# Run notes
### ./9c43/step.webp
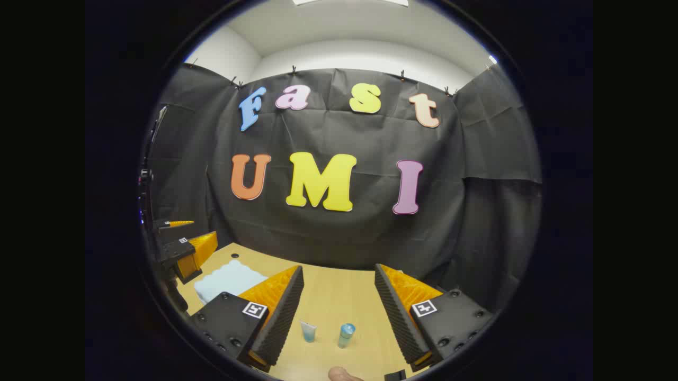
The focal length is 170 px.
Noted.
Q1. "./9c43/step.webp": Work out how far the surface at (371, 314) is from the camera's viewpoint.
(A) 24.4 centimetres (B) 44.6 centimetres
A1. (B) 44.6 centimetres

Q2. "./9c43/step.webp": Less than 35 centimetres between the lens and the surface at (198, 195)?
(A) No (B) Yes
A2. (A) No

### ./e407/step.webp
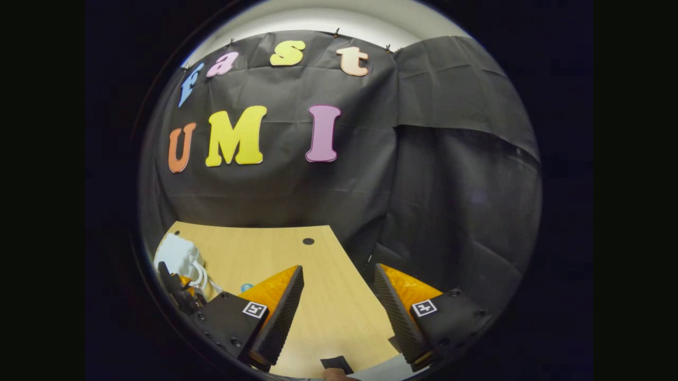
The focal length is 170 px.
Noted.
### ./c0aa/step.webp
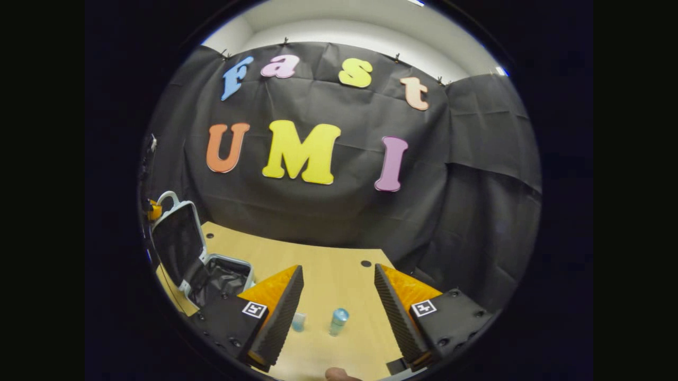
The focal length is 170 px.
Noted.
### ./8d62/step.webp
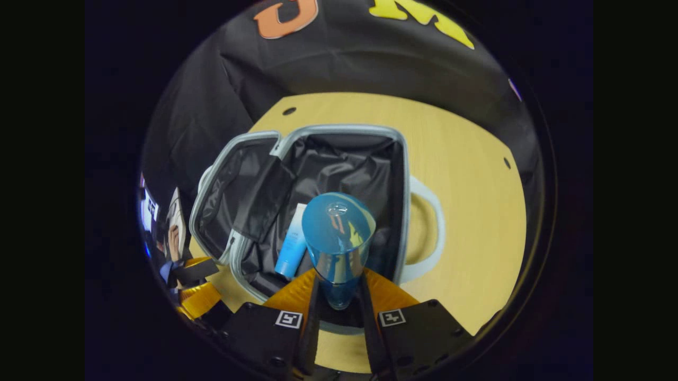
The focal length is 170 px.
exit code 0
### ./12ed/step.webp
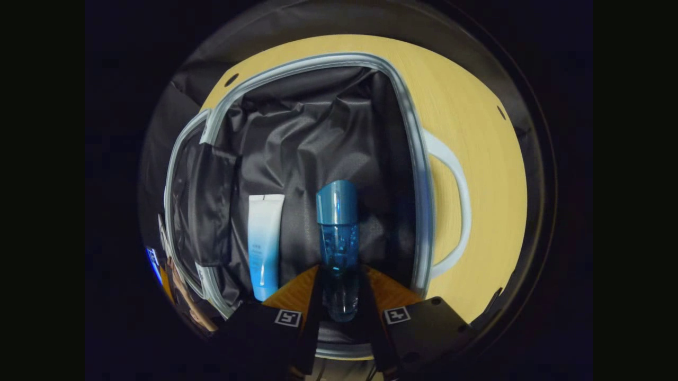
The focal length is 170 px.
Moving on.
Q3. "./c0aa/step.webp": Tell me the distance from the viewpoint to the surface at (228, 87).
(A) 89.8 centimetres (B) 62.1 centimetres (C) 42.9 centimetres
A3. (B) 62.1 centimetres

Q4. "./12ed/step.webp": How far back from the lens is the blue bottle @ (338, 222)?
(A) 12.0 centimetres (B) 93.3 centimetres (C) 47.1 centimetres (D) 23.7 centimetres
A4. (A) 12.0 centimetres

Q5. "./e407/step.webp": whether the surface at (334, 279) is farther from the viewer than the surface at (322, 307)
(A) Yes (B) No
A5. (A) Yes

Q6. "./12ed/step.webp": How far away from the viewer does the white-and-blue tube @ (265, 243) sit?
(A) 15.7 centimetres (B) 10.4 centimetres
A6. (A) 15.7 centimetres

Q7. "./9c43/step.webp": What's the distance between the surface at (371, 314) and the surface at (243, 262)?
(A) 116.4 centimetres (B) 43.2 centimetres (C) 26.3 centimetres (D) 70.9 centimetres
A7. (D) 70.9 centimetres

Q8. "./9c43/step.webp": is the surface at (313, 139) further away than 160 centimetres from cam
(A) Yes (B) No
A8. (B) No

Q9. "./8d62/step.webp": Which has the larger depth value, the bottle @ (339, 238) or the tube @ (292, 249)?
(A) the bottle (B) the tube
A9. (B) the tube

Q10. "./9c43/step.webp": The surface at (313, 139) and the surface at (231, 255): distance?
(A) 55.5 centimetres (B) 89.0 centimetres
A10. (B) 89.0 centimetres

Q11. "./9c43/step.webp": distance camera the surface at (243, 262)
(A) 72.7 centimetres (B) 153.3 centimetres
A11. (A) 72.7 centimetres

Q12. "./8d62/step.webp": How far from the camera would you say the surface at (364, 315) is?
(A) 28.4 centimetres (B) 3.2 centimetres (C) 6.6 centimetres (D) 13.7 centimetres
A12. (C) 6.6 centimetres

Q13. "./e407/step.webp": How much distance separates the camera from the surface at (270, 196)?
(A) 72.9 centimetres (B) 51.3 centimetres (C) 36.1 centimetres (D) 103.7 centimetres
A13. (A) 72.9 centimetres

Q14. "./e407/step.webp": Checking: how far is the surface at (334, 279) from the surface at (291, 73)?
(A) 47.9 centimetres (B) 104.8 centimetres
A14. (B) 104.8 centimetres

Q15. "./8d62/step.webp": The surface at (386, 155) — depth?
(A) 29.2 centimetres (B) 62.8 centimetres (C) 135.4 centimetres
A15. (A) 29.2 centimetres

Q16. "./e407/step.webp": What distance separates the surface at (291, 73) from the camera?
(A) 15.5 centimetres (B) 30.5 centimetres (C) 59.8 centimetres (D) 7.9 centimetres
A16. (C) 59.8 centimetres

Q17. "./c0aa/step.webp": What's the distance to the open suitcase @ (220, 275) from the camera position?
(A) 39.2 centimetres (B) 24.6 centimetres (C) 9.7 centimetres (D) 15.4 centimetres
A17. (A) 39.2 centimetres

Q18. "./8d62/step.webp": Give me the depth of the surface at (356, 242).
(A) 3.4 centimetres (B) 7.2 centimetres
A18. (B) 7.2 centimetres

